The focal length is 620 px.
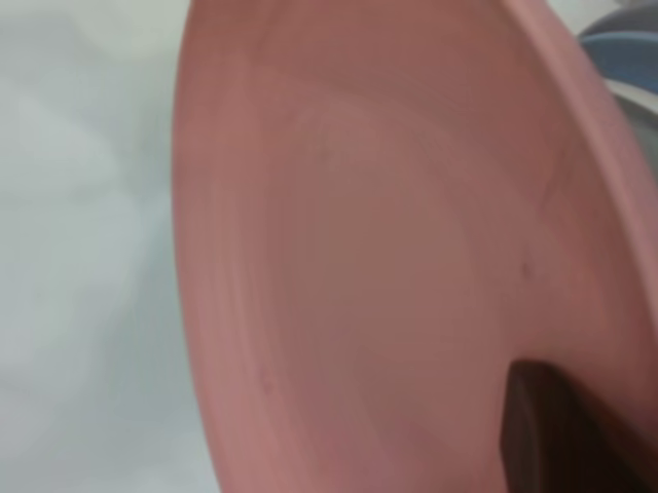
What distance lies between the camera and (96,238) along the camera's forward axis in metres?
0.43

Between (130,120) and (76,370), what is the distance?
0.19m

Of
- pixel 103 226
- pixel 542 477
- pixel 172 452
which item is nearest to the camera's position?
pixel 542 477

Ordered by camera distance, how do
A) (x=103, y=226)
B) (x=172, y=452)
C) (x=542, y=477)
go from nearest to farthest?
1. (x=542, y=477)
2. (x=172, y=452)
3. (x=103, y=226)

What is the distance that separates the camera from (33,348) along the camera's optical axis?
1.317ft

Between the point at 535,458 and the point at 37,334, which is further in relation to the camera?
the point at 37,334

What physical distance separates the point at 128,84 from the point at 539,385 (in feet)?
1.43

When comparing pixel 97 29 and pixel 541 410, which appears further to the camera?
pixel 97 29

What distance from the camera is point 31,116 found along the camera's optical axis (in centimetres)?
47.1

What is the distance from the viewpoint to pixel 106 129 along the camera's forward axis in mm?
465

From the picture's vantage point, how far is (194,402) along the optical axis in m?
0.38

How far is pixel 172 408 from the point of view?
1.252 ft

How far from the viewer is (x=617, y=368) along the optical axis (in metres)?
0.10

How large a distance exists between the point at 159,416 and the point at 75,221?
15.4 cm

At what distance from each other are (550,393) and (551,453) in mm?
19

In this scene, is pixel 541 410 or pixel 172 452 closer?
pixel 541 410

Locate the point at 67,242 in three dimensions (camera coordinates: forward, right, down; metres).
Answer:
(0.433, -0.176, -0.006)

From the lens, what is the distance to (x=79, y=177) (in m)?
0.45

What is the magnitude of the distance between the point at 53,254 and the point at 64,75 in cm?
14.7

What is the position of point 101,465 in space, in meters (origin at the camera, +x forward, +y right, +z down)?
(0.369, -0.130, 0.125)

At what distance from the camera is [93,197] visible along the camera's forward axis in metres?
0.45

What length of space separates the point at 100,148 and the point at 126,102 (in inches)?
1.64

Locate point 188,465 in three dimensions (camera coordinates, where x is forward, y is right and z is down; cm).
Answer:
(36.7, -7.9, 12.5)
